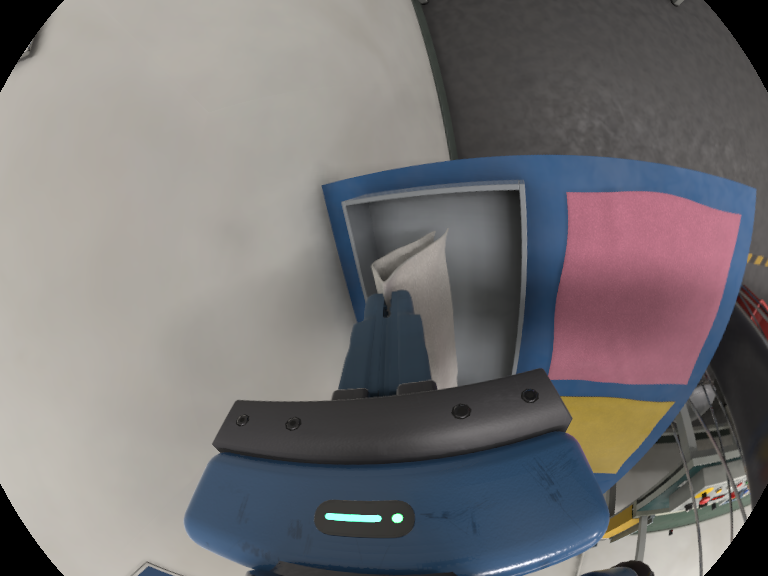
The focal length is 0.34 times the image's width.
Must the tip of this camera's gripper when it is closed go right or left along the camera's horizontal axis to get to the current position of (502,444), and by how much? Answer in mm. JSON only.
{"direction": "right", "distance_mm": 21}

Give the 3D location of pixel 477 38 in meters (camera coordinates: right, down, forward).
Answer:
(0.361, -0.964, 0.624)

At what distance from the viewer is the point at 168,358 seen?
178mm

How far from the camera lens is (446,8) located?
1.931 ft

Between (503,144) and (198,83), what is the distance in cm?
98.0

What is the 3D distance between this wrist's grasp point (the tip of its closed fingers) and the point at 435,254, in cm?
7.8

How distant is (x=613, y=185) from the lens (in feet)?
0.550

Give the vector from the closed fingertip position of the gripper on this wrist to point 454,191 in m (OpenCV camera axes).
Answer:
(0.057, -0.100, 0.060)

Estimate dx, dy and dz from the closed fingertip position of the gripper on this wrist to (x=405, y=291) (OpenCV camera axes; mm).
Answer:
(7, -13, -11)

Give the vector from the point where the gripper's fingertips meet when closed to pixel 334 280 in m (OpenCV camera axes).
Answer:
(-0.079, -0.026, 0.230)

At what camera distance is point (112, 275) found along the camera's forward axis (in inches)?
5.13

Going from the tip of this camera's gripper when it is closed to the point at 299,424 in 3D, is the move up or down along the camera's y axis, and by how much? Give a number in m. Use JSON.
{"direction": "down", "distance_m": 0.021}

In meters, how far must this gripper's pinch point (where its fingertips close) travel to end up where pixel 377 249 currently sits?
0.196

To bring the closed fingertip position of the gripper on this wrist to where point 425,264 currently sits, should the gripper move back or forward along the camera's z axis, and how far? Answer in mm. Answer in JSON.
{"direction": "forward", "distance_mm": 39}

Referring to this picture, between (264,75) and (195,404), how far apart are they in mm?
391

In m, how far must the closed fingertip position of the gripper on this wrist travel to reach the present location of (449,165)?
0.184

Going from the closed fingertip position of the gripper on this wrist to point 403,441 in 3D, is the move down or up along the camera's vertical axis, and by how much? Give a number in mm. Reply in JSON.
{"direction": "down", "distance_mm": 20}

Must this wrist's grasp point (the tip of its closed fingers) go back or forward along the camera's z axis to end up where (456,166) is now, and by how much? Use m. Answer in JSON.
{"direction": "forward", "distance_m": 0.092}

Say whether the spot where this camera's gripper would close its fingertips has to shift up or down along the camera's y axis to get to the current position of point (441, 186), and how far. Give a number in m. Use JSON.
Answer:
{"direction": "up", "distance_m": 0.113}

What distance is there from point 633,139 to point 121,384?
136.6 centimetres
